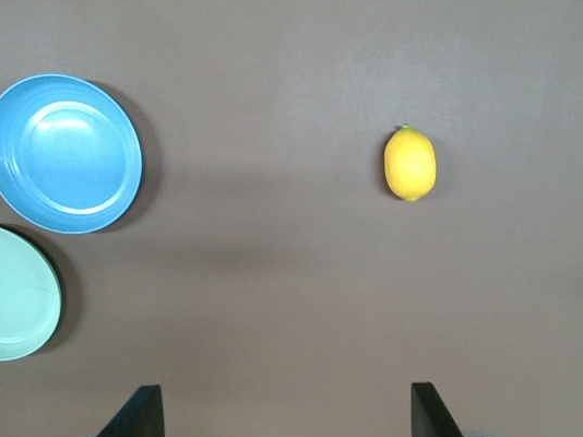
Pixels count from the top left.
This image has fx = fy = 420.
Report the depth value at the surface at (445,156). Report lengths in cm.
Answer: Depth: 53.7 centimeters.
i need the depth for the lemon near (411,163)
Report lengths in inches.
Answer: Its depth is about 19.2 inches.
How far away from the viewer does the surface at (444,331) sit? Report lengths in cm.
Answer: 57.9 centimeters or so.
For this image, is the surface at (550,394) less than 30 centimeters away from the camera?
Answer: no
